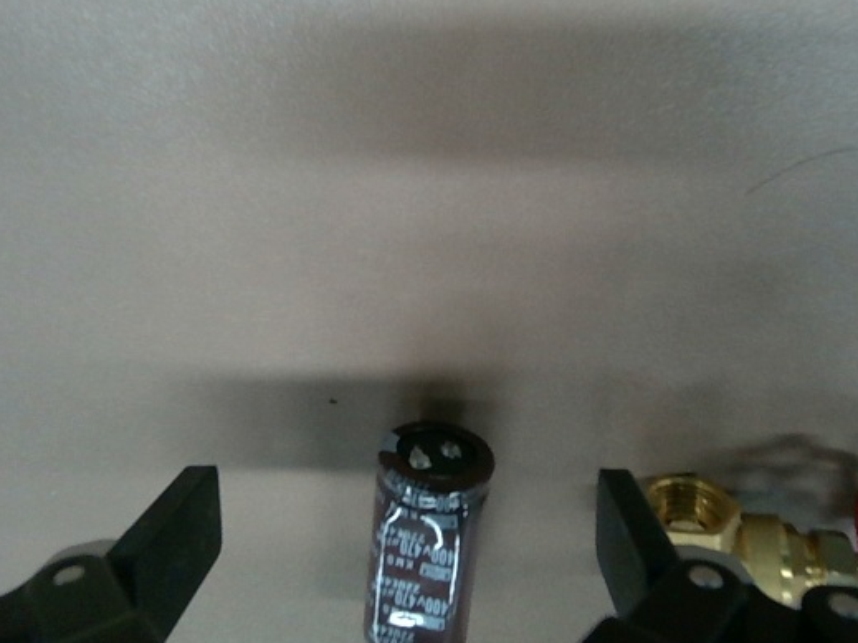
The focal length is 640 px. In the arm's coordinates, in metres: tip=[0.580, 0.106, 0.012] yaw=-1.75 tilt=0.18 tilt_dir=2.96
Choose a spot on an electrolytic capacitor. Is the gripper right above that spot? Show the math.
Electrolytic capacitor: pixel (430, 536)
Going straight down, the gripper lands at: (408, 503)
Offset right in the picture ≈ 0.006 m
Offset up in the picture ≈ -0.004 m
Picture right, in the arm's axes = (cos(yaw), sin(yaw)) = (cos(-1.75), sin(-1.75)) = (-0.178, -0.984)
Picture up, in the arm's axes = (-sin(yaw), cos(yaw)) = (0.984, -0.178)
Move = offset right × picture right + offset up × picture up = 0.006 × (-0.178, -0.984) + (-0.004) × (0.984, -0.178) = (-0.005, -0.005) m
New position = tip + move = (0.580, 0.106) + (-0.005, -0.005) = (0.575, 0.101) m
Distance to move = √((-0.005)² + (-0.005)²) = 0.007 m
Lined up (within 0.02 m)? 0.007 < 0.02, so yes
